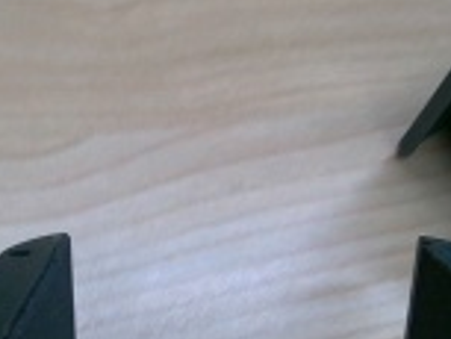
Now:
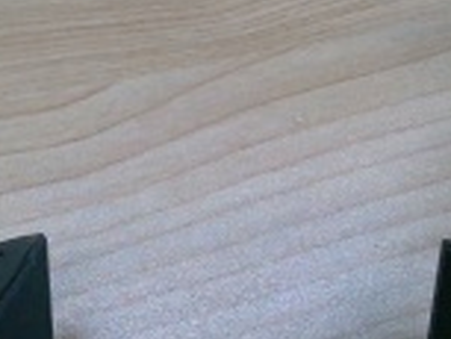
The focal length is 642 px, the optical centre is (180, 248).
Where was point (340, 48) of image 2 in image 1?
[269, 127]
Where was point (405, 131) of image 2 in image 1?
[314, 200]
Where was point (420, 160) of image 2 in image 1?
[324, 225]
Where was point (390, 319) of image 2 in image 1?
out of view
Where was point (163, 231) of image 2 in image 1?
[126, 268]
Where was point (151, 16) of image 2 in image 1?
[119, 81]
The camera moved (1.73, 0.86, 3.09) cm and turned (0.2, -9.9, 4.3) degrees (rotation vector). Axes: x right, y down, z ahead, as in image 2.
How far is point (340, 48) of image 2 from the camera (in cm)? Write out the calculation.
In image 1: (269, 127)
Lens distortion: small
With the camera's turn undone = (269, 127) rotated by (-0.2, 9.9, -4.3) degrees = (376, 114)
Shift in y = 114 − 48 = 66 px
Pixels from centre = 114 − 248 = -134 px
Depth = (focal length × move down − pixels from centre × move ahead) / shift = (642 × 0.86 − (-134) × 3.09) / 66 = (552.12 − (-414.06)) / 66 = 966.18 / 66 = 14.6 cm
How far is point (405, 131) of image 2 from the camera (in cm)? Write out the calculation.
In image 1: (314, 200)
Lens distortion: small
With the camera's turn undone = (314, 200) rotated by (-0.2, 9.9, -4.3) degrees = (431, 185)
Shift in y = 185 − 131 = 54 px
Pixels from centre = 185 − 248 = -63 px
Depth = (focal length × move down − pixels from centre × move ahead) / shift = (642 × 0.86 − (-63) × 3.09) / 54 = (552.12 − (-194.67)) / 54 = 746.79 / 54 = 13.8 cm
